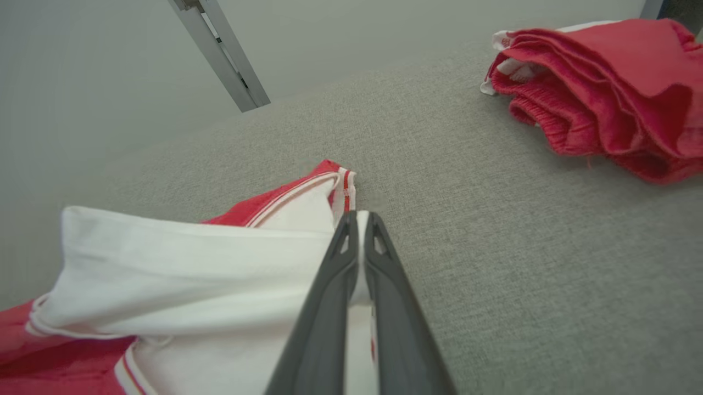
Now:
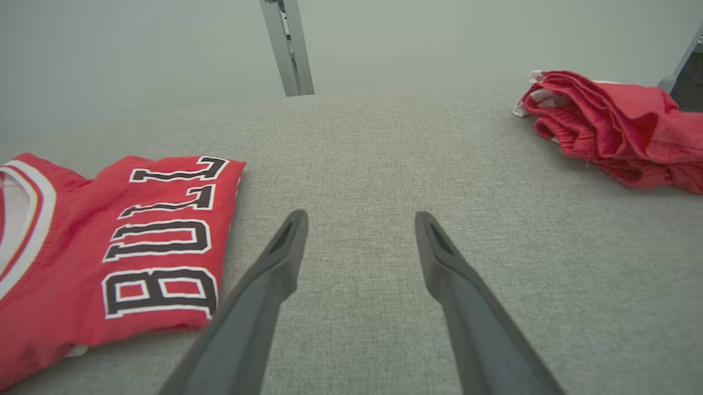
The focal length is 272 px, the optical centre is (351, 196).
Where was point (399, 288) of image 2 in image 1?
out of view
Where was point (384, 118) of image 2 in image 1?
[324, 134]
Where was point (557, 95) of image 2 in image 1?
[531, 64]
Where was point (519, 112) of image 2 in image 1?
[488, 90]
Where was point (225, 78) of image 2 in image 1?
[167, 105]
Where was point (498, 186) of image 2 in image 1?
[472, 218]
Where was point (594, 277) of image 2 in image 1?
[623, 361]
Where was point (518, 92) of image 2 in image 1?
[485, 57]
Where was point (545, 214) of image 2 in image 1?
[540, 256]
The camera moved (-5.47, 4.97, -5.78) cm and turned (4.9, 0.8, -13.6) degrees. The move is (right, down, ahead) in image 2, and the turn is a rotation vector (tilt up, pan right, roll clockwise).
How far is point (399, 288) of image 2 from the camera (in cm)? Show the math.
In image 1: out of view, so can't triangulate
Depth by eye ≈ 15.9 cm
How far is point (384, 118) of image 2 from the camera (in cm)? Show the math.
In image 1: (324, 134)
Lens distortion: small
Without the rotation = (324, 134) rotated by (-4.9, -0.8, 13.6) degrees = (333, 153)
Disparity in x = 333 − 384 = -51 px
Pixels from centre = 333 − 351 = -18 px
Depth = (focal length × move right − pixels from centre × move ahead) ÷ disparity = (272 × (-5.47) − (-18) × (-5.78)) ÷ (-51) = (-1487.84 − 104.04) ÷ (-51) = -1591.88 ÷ (-51) = 31.2 cm
